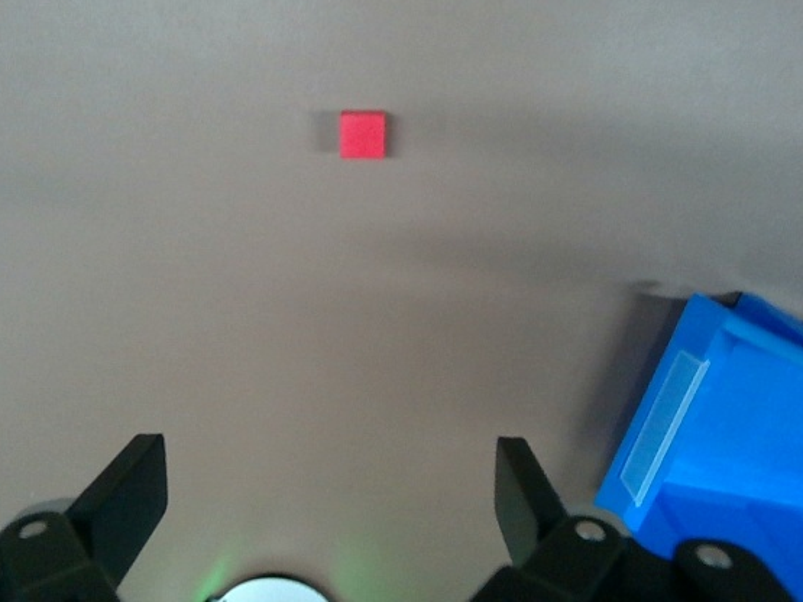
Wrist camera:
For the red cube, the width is 3.6 cm.
